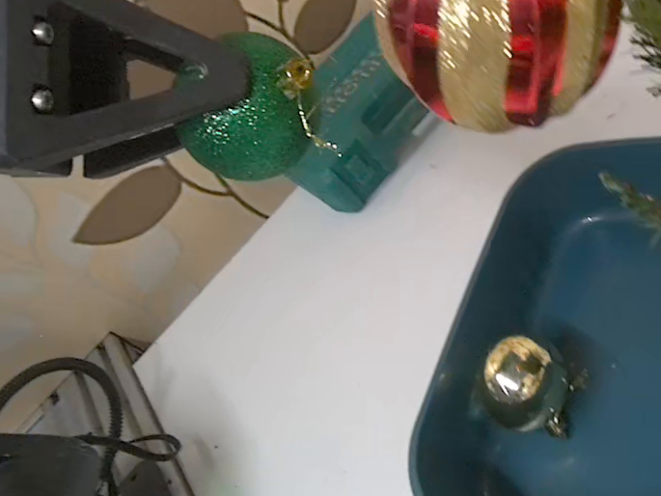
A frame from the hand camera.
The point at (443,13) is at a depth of 0.171 meters.
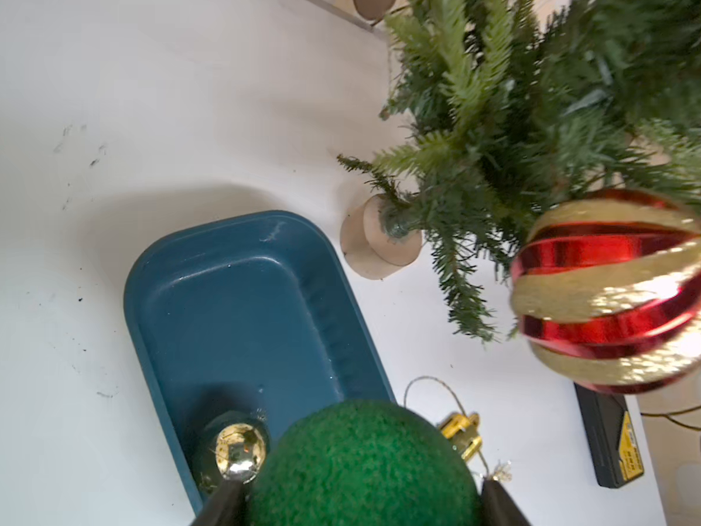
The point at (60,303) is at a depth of 0.288 meters.
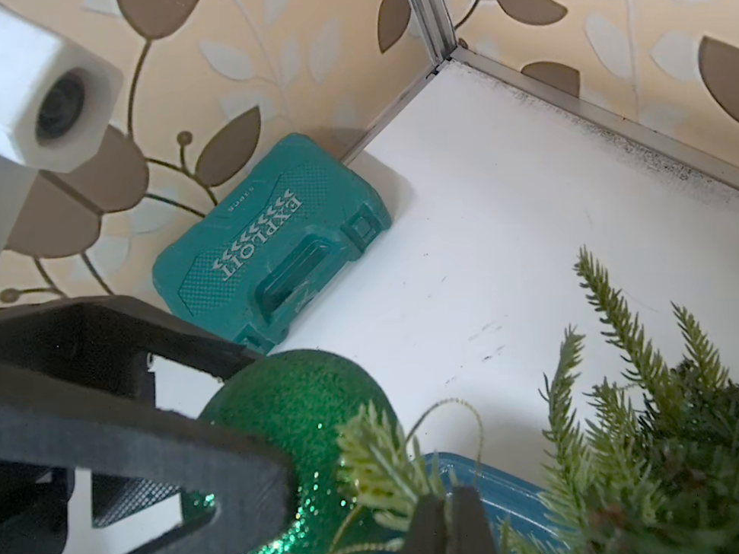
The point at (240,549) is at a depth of 0.116 meters.
